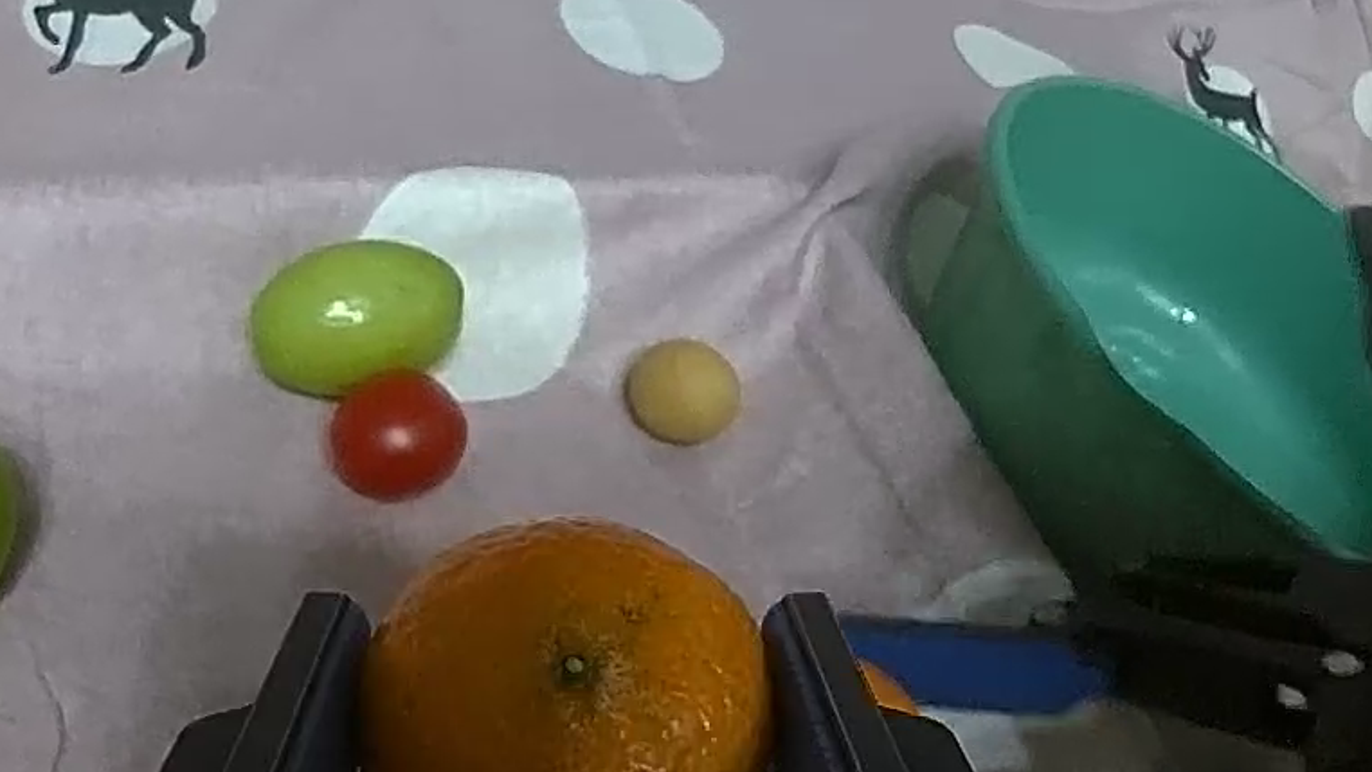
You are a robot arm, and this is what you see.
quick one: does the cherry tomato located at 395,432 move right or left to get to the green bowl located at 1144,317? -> Right.
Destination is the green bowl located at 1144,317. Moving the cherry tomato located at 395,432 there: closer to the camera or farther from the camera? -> Farther.
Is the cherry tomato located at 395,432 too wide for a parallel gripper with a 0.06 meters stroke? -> No.
